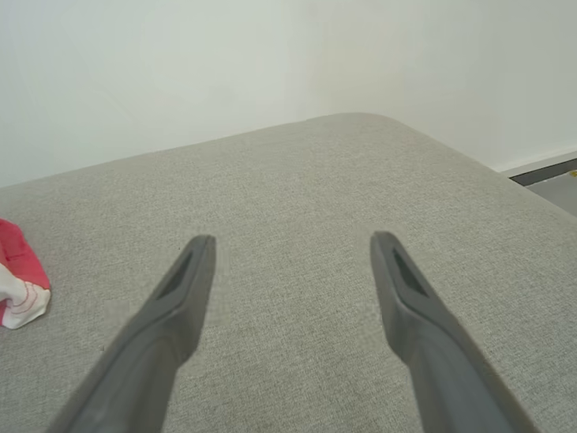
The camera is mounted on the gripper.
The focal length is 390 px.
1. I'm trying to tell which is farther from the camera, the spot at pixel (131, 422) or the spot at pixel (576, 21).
spot at pixel (576, 21)
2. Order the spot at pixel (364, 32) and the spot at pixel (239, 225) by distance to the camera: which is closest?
spot at pixel (239, 225)
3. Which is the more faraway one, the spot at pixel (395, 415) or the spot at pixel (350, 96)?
spot at pixel (350, 96)
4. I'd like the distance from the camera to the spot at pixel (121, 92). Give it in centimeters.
62.9
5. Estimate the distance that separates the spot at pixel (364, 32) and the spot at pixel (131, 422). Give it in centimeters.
73.0
